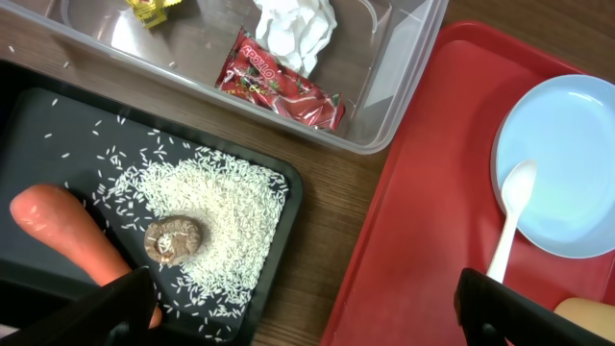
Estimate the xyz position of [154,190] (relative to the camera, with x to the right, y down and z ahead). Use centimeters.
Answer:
(-13.7, 1.5, 27.8)

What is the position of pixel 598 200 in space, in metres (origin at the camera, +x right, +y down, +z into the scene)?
(0.312, 0.028, 0.331)

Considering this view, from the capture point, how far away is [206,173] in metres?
0.283

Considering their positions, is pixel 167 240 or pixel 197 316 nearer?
pixel 167 240

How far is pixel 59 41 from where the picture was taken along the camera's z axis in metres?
0.274

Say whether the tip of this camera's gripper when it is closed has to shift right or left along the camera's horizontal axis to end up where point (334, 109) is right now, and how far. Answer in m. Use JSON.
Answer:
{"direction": "right", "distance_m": 0.023}

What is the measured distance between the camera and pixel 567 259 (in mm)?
330

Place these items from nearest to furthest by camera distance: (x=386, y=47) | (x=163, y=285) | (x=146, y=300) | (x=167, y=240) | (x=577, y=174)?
(x=146, y=300), (x=167, y=240), (x=163, y=285), (x=386, y=47), (x=577, y=174)

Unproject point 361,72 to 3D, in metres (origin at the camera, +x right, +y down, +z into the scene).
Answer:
(0.053, -0.100, 0.307)

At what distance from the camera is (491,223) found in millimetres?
321

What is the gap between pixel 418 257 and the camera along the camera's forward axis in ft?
1.017

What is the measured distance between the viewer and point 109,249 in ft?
0.859

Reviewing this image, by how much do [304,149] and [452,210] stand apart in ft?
0.533

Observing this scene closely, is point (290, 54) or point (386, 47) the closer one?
point (290, 54)

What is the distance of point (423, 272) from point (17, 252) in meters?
0.367

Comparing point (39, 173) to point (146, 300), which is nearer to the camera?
point (146, 300)

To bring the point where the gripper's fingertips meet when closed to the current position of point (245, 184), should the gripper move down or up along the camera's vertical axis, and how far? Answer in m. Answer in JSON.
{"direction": "up", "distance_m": 0.024}

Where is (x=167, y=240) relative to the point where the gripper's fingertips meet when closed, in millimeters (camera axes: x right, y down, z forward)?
(-114, 21, 160)

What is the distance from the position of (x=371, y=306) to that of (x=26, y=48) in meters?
0.391

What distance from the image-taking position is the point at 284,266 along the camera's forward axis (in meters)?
0.295

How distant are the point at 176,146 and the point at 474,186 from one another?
295mm

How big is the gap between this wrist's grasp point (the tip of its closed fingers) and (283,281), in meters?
0.212

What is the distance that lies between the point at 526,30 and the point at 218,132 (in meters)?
0.340

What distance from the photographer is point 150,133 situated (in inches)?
10.96

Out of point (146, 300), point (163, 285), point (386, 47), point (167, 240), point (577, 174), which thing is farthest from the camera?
point (577, 174)

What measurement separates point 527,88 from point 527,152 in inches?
2.70

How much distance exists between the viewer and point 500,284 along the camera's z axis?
0.080m
